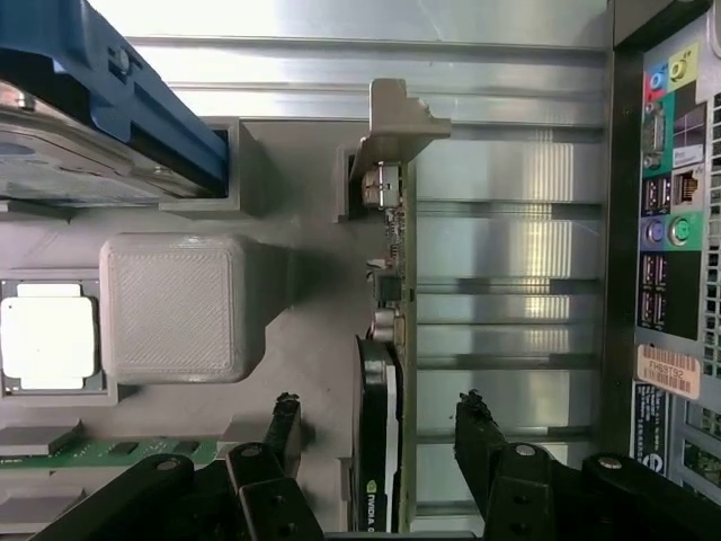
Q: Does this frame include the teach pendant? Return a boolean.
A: False
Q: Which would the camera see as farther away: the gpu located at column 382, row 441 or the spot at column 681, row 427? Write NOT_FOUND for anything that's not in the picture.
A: The spot at column 681, row 427
